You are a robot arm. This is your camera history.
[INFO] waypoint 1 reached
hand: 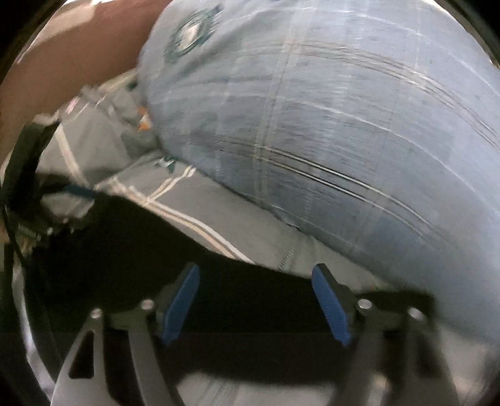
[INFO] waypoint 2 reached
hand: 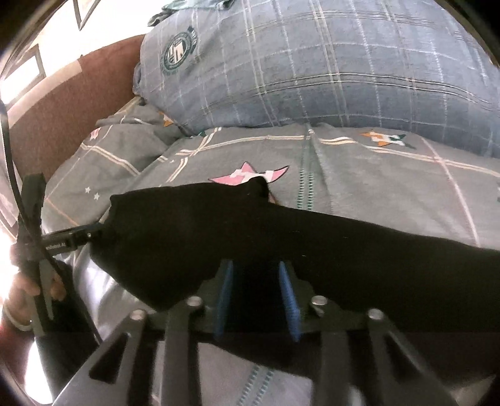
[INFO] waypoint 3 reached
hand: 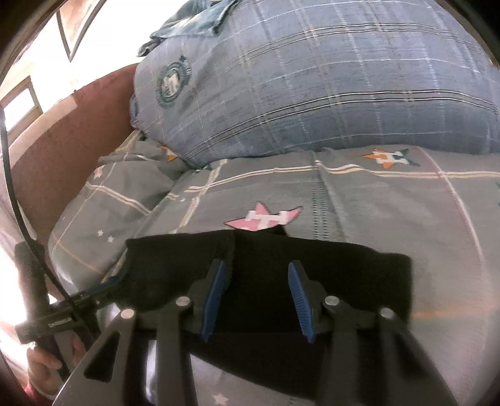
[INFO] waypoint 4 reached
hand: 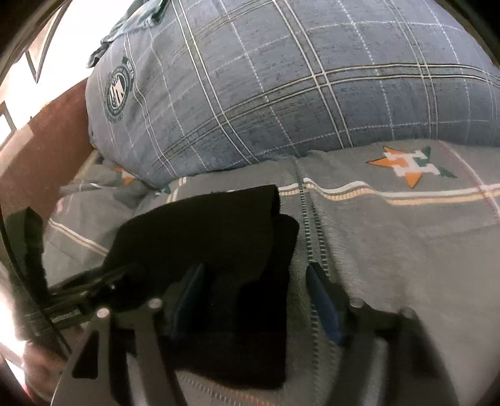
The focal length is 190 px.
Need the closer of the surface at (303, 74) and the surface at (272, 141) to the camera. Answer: the surface at (303, 74)
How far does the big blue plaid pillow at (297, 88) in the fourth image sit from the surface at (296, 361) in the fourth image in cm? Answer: 28.1 cm
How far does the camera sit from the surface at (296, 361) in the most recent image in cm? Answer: 8.9 cm
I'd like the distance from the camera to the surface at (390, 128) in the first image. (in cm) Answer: 16.6 cm
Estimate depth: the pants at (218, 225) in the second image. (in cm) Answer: 16.3 cm
